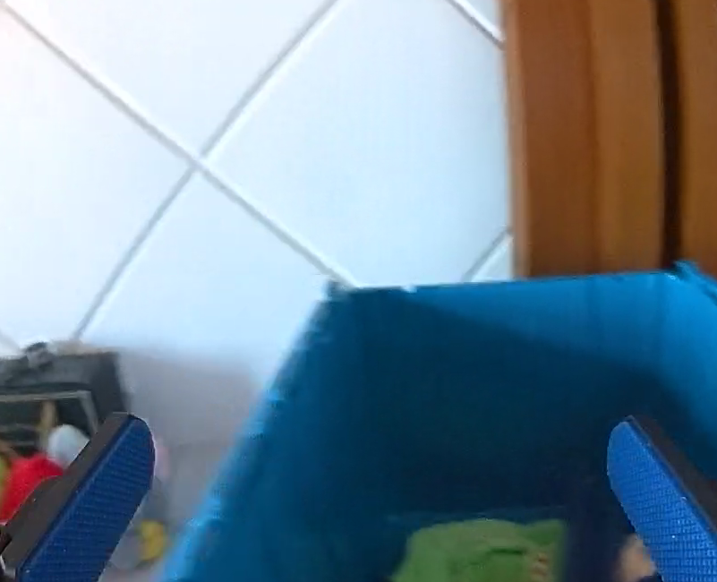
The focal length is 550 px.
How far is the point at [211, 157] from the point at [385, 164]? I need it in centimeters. approximately 25.1 cm
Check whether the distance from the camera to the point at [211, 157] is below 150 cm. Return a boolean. true
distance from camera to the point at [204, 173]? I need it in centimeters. approximately 76.0 cm
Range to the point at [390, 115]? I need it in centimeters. approximately 76.5 cm
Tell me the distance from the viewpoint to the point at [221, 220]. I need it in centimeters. approximately 78.2 cm
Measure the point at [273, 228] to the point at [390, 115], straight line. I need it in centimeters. approximately 23.5 cm
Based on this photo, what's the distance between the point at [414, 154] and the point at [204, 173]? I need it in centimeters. approximately 30.6 cm
